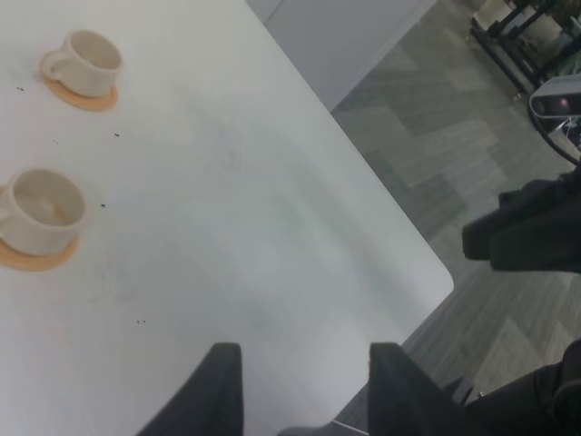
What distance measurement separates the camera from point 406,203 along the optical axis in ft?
7.634

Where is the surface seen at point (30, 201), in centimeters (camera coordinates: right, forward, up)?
(-19.5, 42.0, 1.2)

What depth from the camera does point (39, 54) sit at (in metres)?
0.548

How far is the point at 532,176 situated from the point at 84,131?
3.304 meters

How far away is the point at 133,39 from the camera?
2.128ft

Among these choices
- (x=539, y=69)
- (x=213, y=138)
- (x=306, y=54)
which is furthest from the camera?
(x=539, y=69)

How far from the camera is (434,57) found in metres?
3.442

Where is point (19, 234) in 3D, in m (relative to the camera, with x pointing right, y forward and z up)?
(-0.186, 0.384, -0.012)

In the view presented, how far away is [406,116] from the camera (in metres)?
2.765

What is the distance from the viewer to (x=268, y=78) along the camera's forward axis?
0.780 m

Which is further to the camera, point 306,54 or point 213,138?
point 306,54

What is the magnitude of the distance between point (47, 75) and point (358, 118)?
2.027 meters

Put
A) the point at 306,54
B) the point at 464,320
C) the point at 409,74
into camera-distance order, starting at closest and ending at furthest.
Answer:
the point at 306,54 → the point at 464,320 → the point at 409,74

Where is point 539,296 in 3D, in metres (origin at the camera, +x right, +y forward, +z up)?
(1.168, 2.600, -0.373)

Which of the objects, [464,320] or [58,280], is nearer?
[58,280]

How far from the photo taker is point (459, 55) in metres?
3.758

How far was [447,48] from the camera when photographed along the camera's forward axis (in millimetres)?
3692

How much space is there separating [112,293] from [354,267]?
1.033ft

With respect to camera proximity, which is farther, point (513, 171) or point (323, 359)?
point (513, 171)

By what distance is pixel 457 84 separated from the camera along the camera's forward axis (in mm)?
3435

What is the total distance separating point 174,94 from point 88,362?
339 millimetres

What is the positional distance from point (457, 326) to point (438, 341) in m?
0.165

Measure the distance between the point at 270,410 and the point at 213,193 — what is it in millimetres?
229
